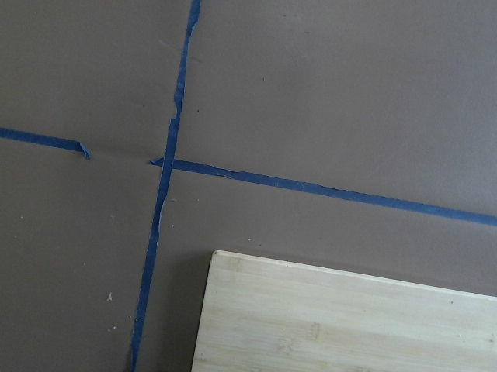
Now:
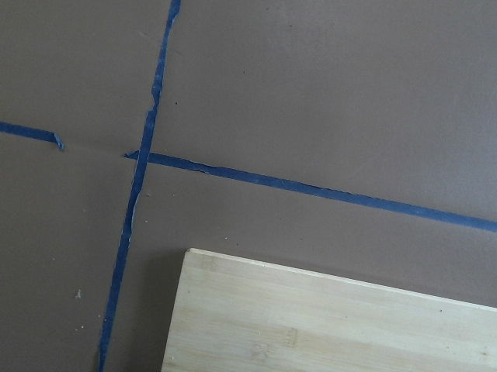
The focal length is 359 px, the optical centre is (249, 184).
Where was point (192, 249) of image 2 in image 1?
[218, 252]
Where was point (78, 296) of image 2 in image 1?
[109, 298]
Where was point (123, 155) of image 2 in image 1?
[148, 162]
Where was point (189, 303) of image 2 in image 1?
[217, 302]
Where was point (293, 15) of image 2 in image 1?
[310, 22]
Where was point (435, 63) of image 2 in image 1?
[446, 67]
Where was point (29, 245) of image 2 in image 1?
[60, 251]
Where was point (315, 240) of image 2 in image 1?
[334, 239]
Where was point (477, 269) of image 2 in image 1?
[484, 262]
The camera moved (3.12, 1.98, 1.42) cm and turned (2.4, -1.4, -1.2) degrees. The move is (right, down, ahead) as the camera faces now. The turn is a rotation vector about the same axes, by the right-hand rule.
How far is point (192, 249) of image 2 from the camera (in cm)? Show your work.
In image 1: (218, 252)
Lens distortion: small
With the camera's turn undone = (218, 252) rotated by (-2.4, 1.4, 1.2) degrees = (225, 267)
Shift in x = 225 - 192 = 33 px
Pixels from centre = 225 - 249 = -24 px
Depth = (focal length * move right - pixels from centre * move ahead) / shift = (359 * 3.12 - (-24) * 1.42) / 33 = (1120.08 - (-34.08)) / 33 = 1154.16 / 33 = 35.0 cm
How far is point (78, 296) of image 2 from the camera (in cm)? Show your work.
In image 1: (109, 298)
Lens distortion: small
With the camera's turn undone = (109, 298) rotated by (-2.4, 1.4, 1.2) degrees = (115, 311)
Shift in x = 115 - 78 = 37 px
Pixels from centre = 115 - 249 = -134 px
Depth = (focal length * move right - pixels from centre * move ahead) / shift = (359 * 3.12 - (-134) * 1.42) / 37 = (1120.08 - (-190.28)) / 37 = 1310.36 / 37 = 35.4 cm
